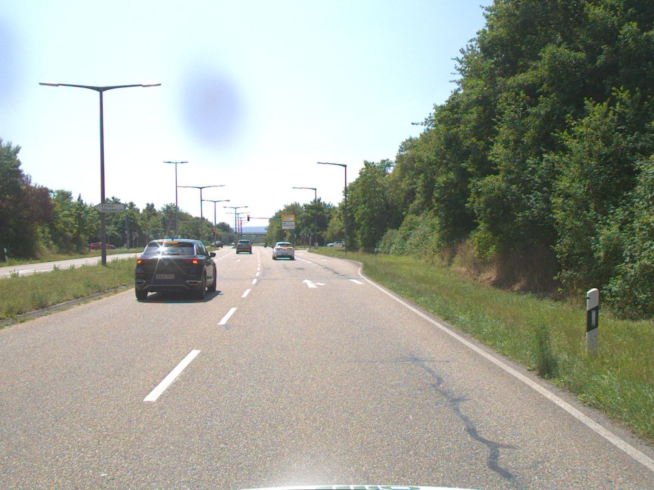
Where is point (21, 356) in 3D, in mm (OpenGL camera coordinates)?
(-4024, -1404, -8749)

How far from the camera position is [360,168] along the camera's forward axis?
261 feet

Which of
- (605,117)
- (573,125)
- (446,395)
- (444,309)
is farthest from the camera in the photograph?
(573,125)

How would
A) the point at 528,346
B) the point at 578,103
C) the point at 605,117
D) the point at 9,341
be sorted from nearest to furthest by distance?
the point at 528,346
the point at 9,341
the point at 605,117
the point at 578,103

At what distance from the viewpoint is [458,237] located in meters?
37.8

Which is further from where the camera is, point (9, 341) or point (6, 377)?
point (9, 341)

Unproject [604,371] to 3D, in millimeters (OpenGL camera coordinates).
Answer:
(2786, -1212, -6612)

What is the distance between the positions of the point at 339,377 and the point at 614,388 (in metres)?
2.88

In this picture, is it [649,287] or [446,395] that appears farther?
[649,287]

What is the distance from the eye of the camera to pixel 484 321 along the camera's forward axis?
10808mm

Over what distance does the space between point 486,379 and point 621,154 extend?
1198 cm

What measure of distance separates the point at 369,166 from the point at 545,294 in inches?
2397

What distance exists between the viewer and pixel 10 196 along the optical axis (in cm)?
5680

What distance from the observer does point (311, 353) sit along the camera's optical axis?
8.98 meters

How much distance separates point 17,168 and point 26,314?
52344 millimetres

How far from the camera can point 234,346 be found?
976 cm

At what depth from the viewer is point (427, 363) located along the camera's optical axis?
8281 mm

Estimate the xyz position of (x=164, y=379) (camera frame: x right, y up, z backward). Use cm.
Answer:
(-180, -143, -736)

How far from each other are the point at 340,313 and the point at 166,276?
5.01 meters

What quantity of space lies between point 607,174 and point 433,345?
9628mm

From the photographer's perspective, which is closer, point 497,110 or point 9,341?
point 9,341

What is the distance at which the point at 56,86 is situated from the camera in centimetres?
3298

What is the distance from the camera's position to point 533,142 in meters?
19.4
